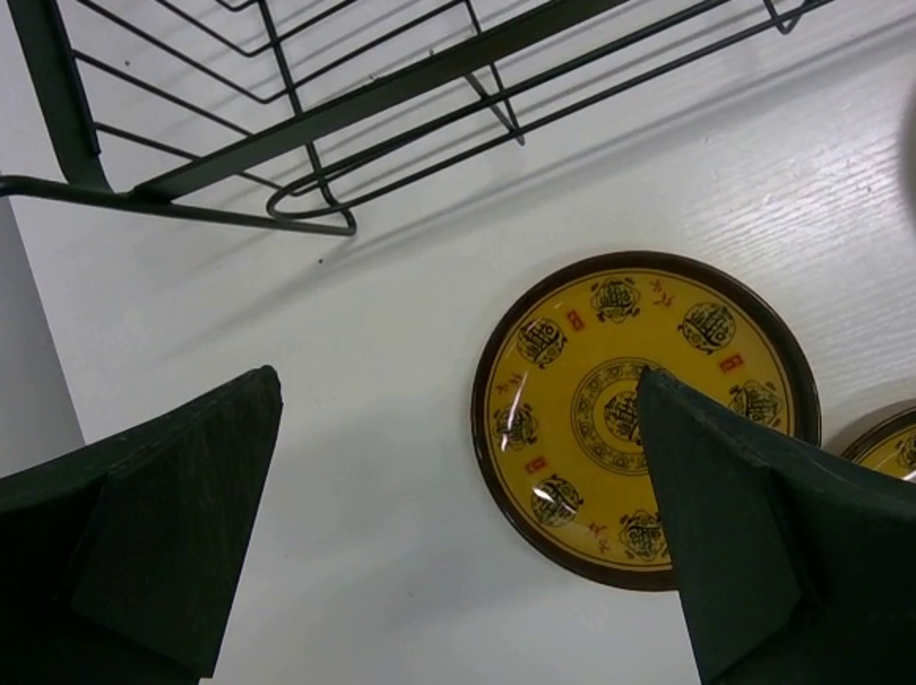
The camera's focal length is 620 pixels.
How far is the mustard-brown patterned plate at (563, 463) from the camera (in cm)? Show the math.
Physical size ≈ 15.1 cm
Edge pixels: (514, 526), (748, 290)
Size in the image = √((748 − 514)² + (526 − 290)²) = 332 px
Depth = focal length × physical size / size in the image = 620 × 15.1 / 332 = 28.2 cm
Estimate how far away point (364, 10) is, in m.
0.33
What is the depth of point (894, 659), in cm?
6.2
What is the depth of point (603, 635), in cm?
29.2
